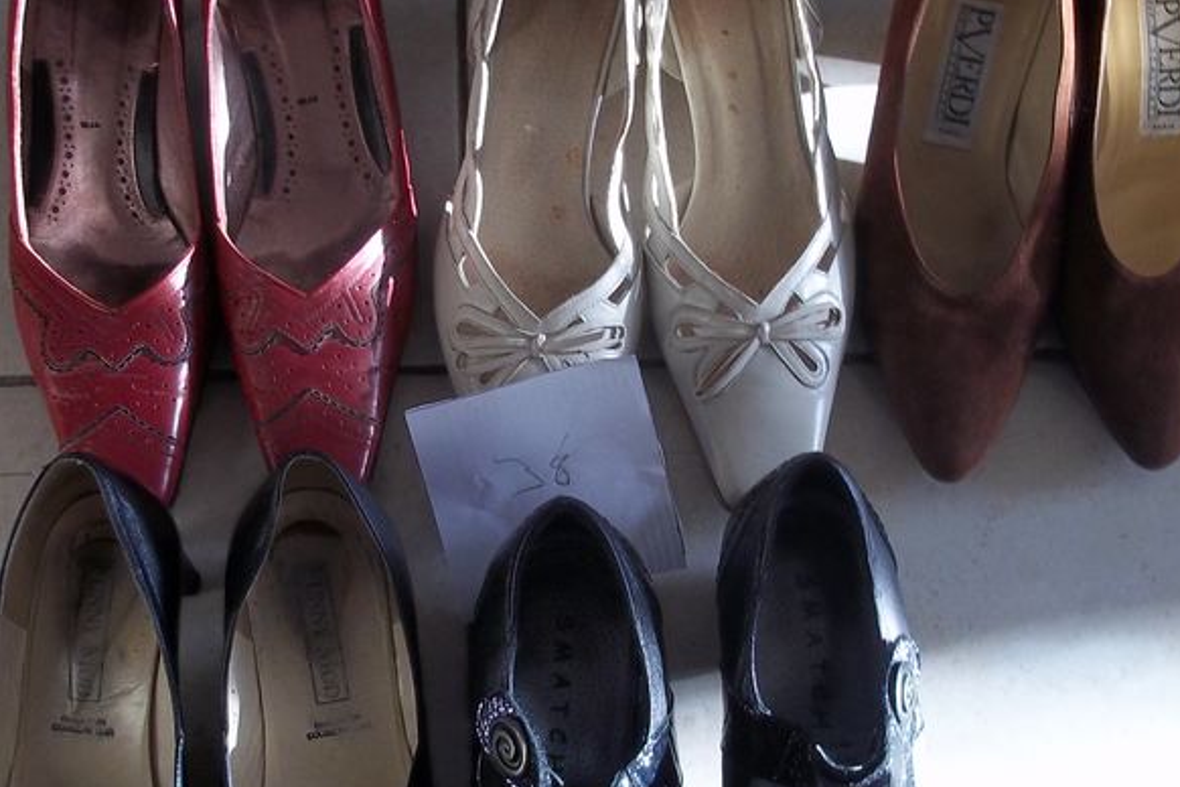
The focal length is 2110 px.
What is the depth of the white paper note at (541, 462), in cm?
84.8
